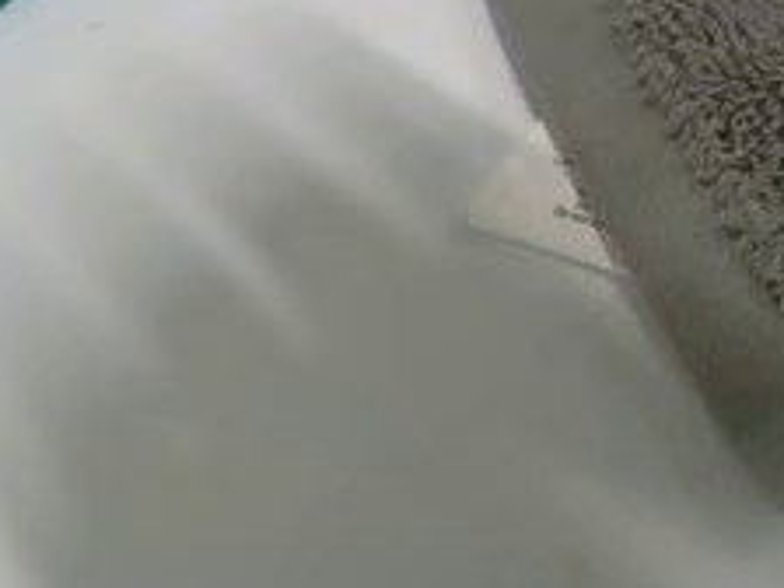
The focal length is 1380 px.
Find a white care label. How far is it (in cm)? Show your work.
Position in the image: (533, 204)
Edge pixels: (497, 237), (579, 196)
Apparent span = sqrt((579 - 497)^2 + (237 - 196)^2) = 92 px
Actual span: about 1.4 cm
Distance from the camera = focal length * actual span / apparent span = 1380 * 1.4 / 92 = 21.0 cm
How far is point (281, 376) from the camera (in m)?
0.218
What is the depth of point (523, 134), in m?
0.234
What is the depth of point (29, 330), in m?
0.246
